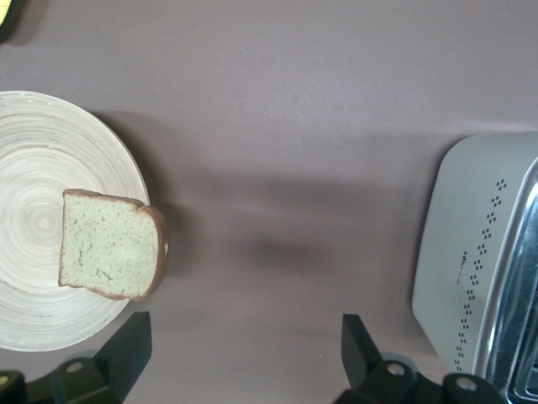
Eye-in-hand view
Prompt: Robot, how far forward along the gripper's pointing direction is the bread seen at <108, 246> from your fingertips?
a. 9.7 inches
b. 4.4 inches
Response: a. 9.7 inches

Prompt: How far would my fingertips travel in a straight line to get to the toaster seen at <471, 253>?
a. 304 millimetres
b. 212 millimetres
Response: b. 212 millimetres

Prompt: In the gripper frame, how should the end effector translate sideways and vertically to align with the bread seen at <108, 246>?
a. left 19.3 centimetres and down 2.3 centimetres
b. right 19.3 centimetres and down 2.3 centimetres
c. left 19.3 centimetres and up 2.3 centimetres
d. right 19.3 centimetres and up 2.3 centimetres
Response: a. left 19.3 centimetres and down 2.3 centimetres

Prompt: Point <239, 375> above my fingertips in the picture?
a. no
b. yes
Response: a. no

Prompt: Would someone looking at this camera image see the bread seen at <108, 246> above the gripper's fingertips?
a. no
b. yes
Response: b. yes

